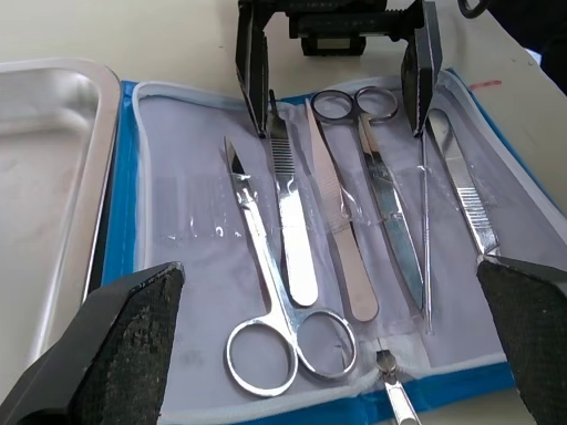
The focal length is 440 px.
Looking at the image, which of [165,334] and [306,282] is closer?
[165,334]

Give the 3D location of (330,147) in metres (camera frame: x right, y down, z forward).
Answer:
(0.023, -0.031, 0.212)

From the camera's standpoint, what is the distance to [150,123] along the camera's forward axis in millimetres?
219

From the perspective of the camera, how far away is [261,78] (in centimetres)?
21.5

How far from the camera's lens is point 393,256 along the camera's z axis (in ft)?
0.565

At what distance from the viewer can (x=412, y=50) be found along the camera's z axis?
0.214m

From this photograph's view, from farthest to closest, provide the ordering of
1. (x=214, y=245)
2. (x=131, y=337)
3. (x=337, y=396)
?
(x=214, y=245) > (x=337, y=396) > (x=131, y=337)

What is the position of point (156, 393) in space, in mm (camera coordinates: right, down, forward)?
(-24, 34, 81)

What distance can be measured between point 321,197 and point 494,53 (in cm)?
15.4

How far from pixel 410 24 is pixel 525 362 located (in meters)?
0.193

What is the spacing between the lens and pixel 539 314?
3.00 inches

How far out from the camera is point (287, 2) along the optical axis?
0.221 meters

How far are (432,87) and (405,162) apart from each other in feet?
0.118

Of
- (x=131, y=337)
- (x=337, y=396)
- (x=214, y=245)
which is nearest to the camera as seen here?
(x=131, y=337)

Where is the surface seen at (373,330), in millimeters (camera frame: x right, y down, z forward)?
(32, 42, 154)

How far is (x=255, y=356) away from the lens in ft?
0.493

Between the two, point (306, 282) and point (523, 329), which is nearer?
point (523, 329)

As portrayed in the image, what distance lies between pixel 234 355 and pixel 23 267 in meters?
0.104

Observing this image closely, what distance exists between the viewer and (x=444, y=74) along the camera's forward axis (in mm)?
238

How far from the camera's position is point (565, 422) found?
6.8cm

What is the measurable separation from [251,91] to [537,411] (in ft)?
0.576

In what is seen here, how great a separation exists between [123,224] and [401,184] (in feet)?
0.395

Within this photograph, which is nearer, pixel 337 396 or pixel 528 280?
pixel 528 280
